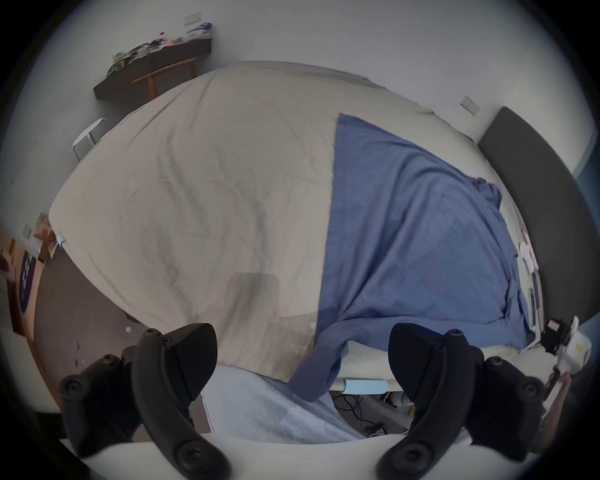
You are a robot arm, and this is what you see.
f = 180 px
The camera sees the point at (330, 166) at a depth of 11.2 in.
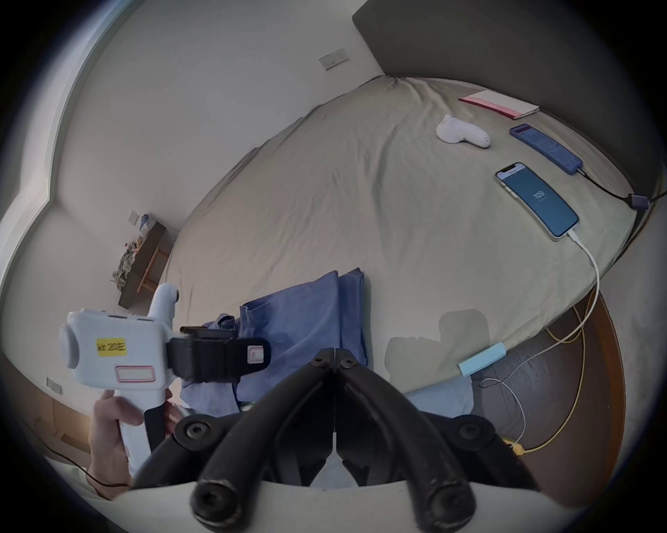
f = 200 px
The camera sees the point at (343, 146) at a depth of 20.2 in.
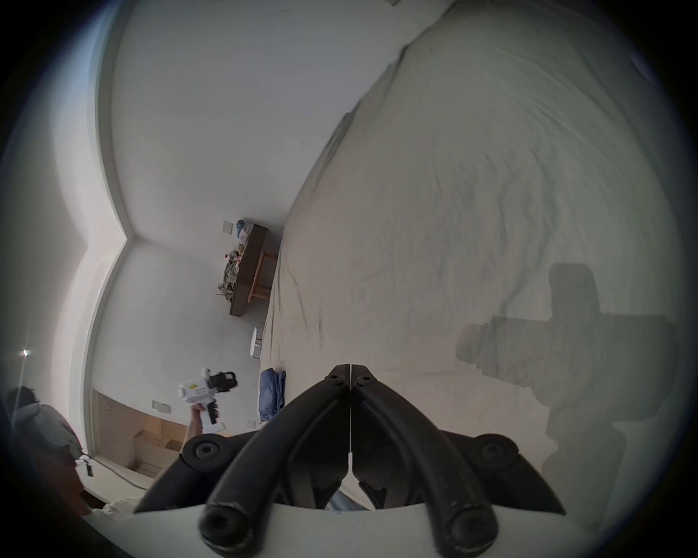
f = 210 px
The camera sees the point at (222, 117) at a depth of 34.3 in.
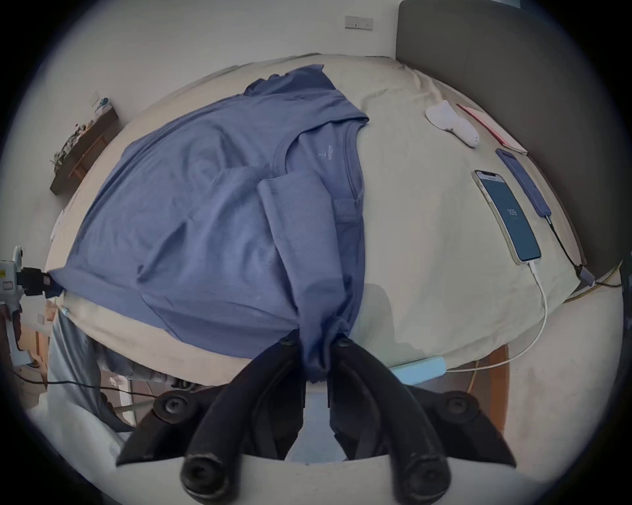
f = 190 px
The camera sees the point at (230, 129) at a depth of 9.3 in.
